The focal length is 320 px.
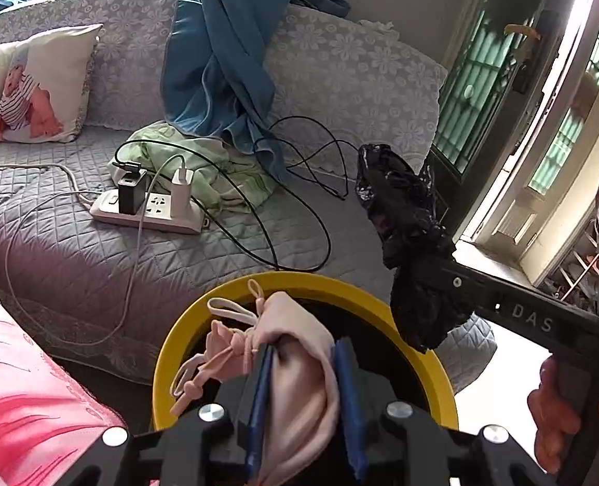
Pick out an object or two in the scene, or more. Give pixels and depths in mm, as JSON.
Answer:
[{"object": "grey quilted sofa bed", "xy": [59, 242], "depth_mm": 401}, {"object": "power strip", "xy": [152, 210], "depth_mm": 486}, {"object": "yellow-rimmed round bin", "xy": [178, 335], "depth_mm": 238}, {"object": "door", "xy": [510, 50], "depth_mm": 731}, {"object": "pale pink drawstring pouch", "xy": [297, 377], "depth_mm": 109}]

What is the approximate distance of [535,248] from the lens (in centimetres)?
173.0

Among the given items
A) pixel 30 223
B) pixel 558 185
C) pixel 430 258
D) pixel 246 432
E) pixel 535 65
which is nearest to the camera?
pixel 246 432

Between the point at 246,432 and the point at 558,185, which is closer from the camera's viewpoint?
the point at 246,432

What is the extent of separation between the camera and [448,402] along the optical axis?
10.17 inches

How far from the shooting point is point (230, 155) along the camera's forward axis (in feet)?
2.106

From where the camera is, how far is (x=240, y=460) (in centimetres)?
6.1

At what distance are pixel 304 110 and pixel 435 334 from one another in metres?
0.796

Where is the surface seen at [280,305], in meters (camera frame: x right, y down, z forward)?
(-0.008, 0.028, 0.140)

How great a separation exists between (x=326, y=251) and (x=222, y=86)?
49.2 centimetres

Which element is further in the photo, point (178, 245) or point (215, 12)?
point (215, 12)

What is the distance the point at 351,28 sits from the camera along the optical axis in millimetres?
804

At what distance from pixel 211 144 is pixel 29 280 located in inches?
17.08

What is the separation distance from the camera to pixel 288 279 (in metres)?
0.329

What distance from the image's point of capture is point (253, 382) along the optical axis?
91mm

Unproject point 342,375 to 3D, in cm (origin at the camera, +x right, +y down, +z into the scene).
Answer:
(1.4, 4.2, 9.5)

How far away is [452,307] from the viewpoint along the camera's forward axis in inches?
6.83

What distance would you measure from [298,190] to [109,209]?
43.1cm
